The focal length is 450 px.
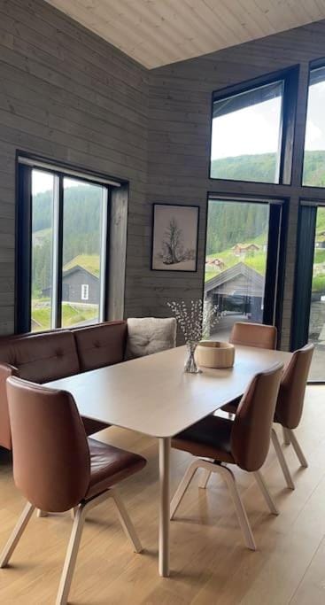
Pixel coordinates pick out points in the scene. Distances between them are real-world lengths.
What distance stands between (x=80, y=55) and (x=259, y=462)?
11.3 ft

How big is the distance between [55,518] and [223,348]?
1.38 m

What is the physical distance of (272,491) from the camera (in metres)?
2.80

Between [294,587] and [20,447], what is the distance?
4.35 ft

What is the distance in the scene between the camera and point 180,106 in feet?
15.3

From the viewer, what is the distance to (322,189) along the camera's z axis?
503 centimetres

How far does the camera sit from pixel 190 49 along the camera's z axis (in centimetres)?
410

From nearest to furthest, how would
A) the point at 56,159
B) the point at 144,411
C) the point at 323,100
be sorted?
the point at 144,411, the point at 56,159, the point at 323,100

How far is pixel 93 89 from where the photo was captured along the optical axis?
3.95 meters

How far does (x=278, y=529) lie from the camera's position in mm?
2396

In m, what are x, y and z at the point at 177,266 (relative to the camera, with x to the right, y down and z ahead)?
(0.16, -0.39, 4.81)

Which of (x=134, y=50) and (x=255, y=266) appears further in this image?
(x=255, y=266)

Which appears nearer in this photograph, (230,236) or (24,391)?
(24,391)

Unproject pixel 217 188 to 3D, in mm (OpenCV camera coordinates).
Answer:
(589, -1226, 4828)

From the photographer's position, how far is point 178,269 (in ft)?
15.8

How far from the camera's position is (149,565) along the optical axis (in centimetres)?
207

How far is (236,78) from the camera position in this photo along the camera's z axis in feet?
15.5

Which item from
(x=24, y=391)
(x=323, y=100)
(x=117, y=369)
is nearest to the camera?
(x=24, y=391)

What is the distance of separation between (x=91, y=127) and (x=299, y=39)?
2.62 meters

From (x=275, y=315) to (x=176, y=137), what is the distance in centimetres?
225

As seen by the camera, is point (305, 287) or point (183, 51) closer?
point (183, 51)

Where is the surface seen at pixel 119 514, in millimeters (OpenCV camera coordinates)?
(-223, 1087, 2311)

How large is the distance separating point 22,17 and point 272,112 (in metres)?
2.86
